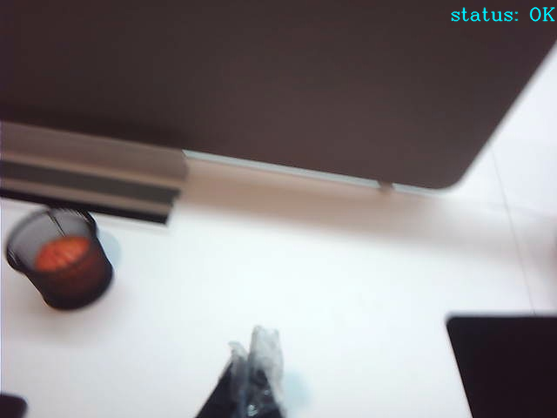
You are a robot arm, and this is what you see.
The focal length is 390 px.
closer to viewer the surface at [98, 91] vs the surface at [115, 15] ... the surface at [115, 15]
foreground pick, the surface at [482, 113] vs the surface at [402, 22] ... the surface at [402, 22]
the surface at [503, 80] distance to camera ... 0.450 m
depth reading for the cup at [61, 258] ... 0.439 m
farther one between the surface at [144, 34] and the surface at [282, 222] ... the surface at [282, 222]
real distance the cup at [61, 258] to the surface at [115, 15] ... 0.281 m
